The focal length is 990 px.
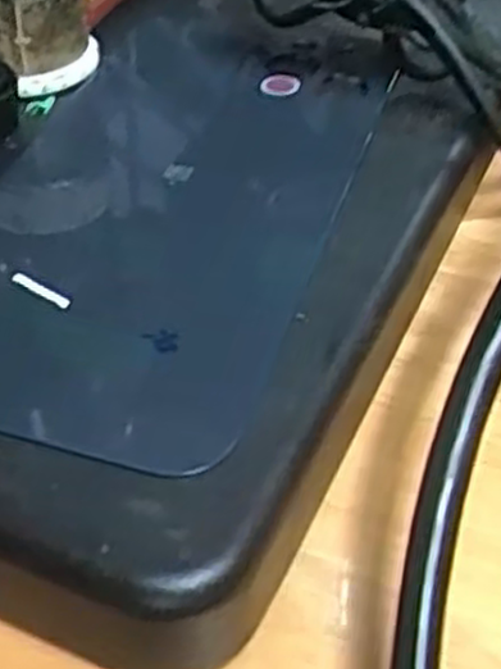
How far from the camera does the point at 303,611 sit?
155 millimetres

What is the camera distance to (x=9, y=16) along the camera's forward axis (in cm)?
21.2

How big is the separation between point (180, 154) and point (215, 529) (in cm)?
13.1

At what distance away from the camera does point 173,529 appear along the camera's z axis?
0.456 ft

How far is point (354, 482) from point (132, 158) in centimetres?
11.1

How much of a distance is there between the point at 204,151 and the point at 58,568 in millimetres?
133

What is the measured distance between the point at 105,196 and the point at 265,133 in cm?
4.5

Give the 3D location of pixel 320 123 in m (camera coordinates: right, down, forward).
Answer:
(0.017, -0.050, 0.234)

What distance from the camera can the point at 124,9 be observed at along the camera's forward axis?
0.254m

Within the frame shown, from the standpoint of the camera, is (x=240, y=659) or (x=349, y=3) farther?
(x=349, y=3)

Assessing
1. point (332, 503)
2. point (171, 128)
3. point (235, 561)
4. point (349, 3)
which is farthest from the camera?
point (171, 128)

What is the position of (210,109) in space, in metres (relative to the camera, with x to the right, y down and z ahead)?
(-0.010, -0.054, 0.236)

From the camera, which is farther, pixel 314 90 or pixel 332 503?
pixel 314 90

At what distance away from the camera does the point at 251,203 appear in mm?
260

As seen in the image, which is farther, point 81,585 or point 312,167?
point 312,167

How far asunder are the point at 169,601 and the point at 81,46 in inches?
5.64

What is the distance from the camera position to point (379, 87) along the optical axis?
0.734 feet

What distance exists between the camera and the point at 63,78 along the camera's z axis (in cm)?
22.7

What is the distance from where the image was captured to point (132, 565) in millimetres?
137

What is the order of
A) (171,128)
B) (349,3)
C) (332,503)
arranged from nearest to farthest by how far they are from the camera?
(332,503) < (349,3) < (171,128)

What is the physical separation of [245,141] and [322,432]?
0.108 metres

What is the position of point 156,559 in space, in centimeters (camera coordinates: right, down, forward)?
(-1.3, 3.1, 13.6)

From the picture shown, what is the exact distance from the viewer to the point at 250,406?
0.509 ft
